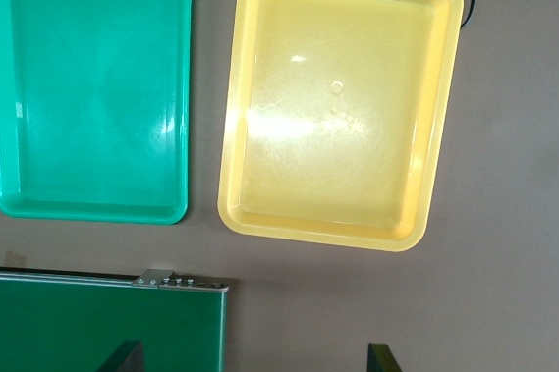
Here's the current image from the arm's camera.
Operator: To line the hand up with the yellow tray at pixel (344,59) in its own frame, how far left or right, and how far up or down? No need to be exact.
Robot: Shift 9cm right and 22cm up.
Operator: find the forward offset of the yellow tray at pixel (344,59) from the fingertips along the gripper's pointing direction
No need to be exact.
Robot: Around 34cm forward.
